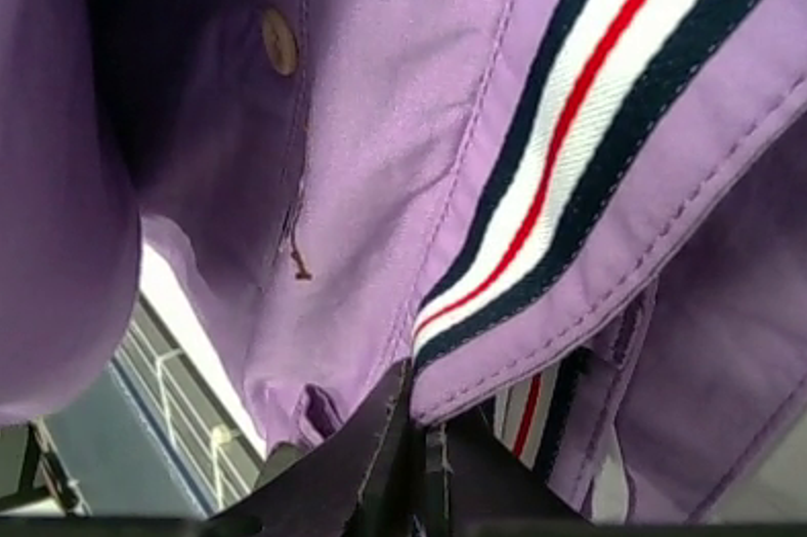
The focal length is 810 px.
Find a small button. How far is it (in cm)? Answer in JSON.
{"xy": [279, 42], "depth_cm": 16.5}
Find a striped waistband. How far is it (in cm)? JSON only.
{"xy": [623, 78], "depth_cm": 8.9}
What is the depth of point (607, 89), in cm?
9.1
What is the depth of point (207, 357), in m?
0.355
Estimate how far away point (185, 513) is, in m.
0.498
